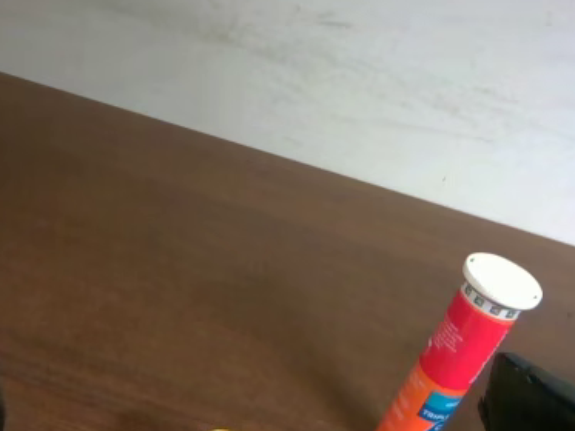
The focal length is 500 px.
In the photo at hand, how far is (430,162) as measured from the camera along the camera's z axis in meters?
0.61

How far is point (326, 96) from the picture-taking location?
590 mm

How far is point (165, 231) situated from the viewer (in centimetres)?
42.8

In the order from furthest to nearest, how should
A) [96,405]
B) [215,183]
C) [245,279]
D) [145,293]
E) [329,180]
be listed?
[329,180] > [215,183] > [245,279] > [145,293] > [96,405]

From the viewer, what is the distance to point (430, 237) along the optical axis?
1.802 ft

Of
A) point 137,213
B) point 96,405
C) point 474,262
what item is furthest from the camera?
point 137,213

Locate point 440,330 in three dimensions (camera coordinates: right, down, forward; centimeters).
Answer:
(6.9, 5.3, 23.6)

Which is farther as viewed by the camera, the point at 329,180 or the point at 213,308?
the point at 329,180

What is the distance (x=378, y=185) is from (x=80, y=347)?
427 millimetres

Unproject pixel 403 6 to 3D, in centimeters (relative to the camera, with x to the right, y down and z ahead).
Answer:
(12.2, -22.2, 53.7)

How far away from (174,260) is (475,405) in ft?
0.79

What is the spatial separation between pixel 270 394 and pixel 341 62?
0.39 metres

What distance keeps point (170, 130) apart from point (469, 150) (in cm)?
35.9

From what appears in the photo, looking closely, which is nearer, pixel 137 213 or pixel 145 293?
pixel 145 293

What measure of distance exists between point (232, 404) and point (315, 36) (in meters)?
0.41

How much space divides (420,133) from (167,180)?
0.30 metres

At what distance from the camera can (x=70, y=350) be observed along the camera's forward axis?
296 millimetres

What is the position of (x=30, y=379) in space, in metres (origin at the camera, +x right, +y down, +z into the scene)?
(-0.144, 0.092, 0.271)

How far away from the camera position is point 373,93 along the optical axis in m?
0.58

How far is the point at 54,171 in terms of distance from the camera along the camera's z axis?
18.22 inches

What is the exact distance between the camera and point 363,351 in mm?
368

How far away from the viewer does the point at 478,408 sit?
351mm
